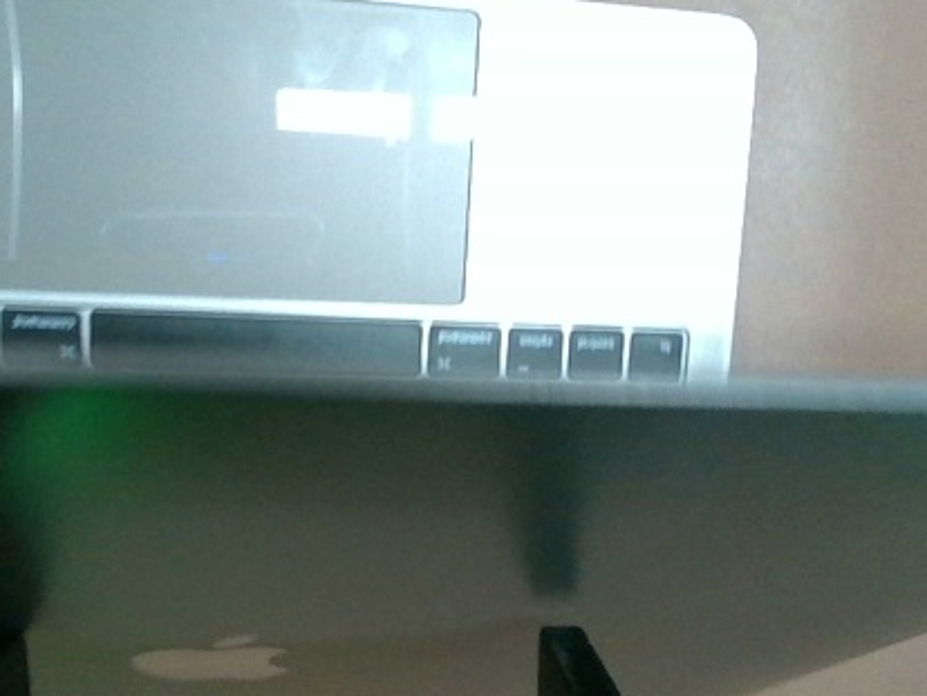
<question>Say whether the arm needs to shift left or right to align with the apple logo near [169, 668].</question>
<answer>Left</answer>
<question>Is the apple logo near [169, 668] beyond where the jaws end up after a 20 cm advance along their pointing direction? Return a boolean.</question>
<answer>False</answer>
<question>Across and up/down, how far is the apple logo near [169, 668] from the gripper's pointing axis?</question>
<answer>4.0 cm left, 4.4 cm down</answer>
